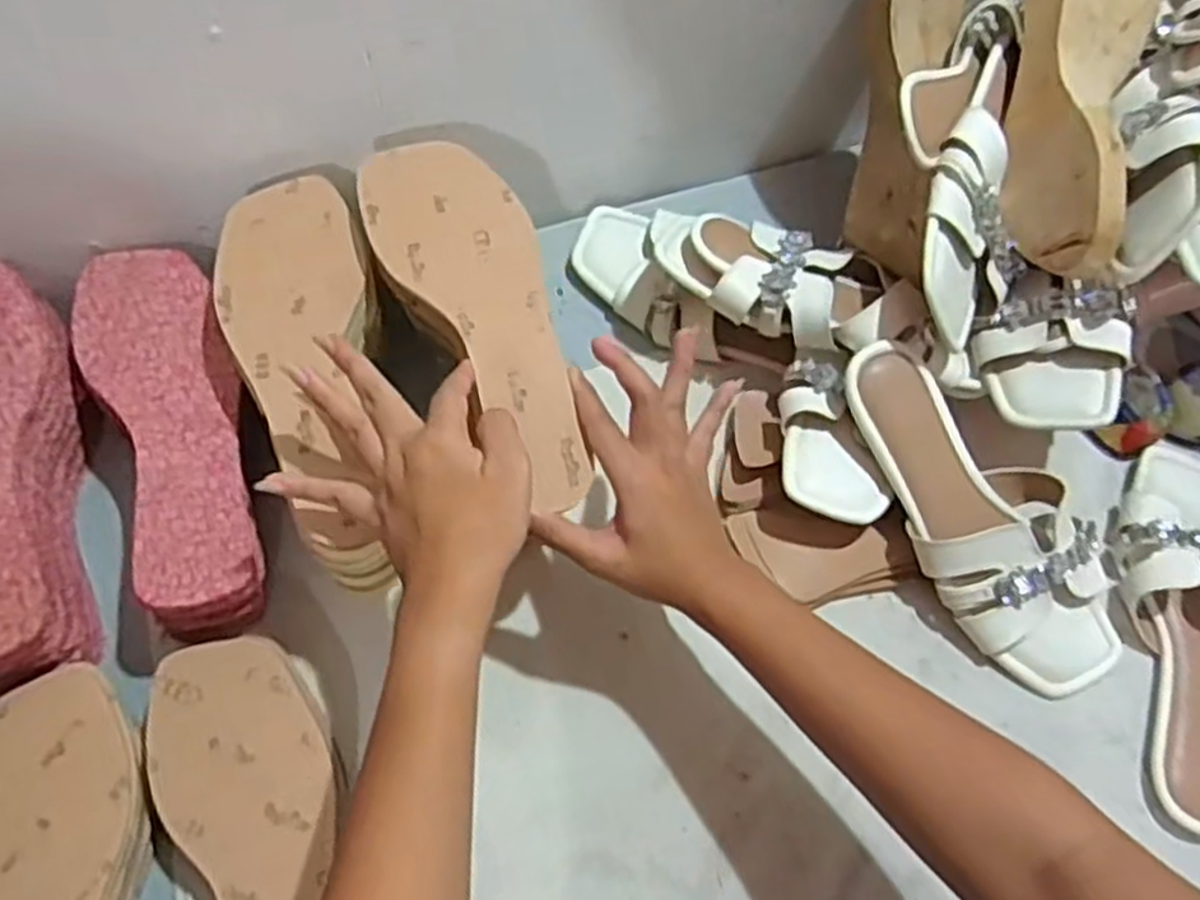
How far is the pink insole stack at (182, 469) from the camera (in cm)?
55.2
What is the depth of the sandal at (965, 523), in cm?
56.6
